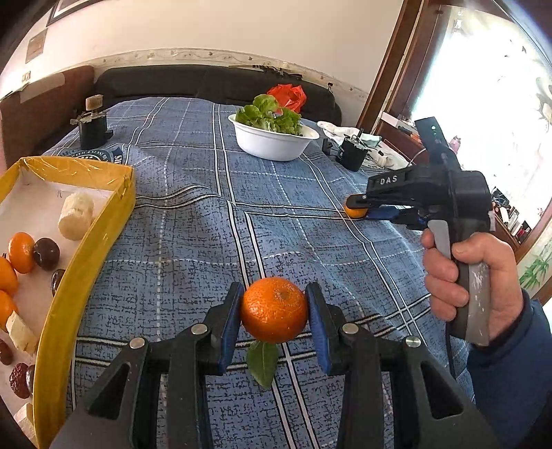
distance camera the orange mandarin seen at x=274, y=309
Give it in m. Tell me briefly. Close to 0.097 m.
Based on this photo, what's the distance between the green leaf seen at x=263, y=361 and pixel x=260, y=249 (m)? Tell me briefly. It comes to 0.095 m.
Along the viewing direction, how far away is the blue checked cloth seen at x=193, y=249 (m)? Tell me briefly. Looks like 0.173 m.
